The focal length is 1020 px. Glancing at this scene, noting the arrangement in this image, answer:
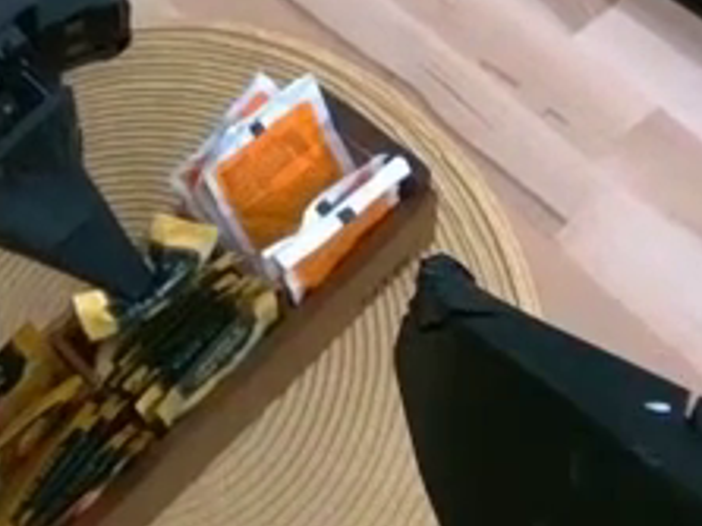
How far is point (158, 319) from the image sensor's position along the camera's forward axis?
40.2 cm

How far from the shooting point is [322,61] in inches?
21.19

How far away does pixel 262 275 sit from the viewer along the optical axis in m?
0.414

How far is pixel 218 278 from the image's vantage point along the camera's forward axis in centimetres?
40.9

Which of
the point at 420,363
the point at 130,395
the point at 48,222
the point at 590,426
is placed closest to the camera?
the point at 590,426

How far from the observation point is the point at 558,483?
83 millimetres

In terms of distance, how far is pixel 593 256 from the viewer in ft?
1.618

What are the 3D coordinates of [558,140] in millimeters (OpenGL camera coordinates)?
(95, 59, -518)

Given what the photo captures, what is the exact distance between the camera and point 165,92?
0.534 metres

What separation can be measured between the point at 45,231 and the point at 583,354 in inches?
11.80

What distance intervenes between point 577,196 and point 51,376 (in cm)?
25.5

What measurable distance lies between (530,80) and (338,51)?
0.095 m

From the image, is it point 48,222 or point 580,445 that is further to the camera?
point 48,222

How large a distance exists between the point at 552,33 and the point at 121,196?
0.761ft

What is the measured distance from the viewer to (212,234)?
0.411 metres

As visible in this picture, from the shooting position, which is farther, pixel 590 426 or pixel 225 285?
pixel 225 285

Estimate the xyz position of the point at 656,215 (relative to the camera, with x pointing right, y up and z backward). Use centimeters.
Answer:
(13.2, 2.3, -50.1)

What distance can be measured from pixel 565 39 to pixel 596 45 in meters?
0.015

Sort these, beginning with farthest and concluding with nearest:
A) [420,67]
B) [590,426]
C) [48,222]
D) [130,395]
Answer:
[420,67]
[130,395]
[48,222]
[590,426]

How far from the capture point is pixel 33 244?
0.361 m

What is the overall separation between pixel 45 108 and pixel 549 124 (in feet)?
0.859

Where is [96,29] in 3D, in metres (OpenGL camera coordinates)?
(-0.102, 0.094, -0.400)

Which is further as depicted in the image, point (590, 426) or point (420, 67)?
point (420, 67)
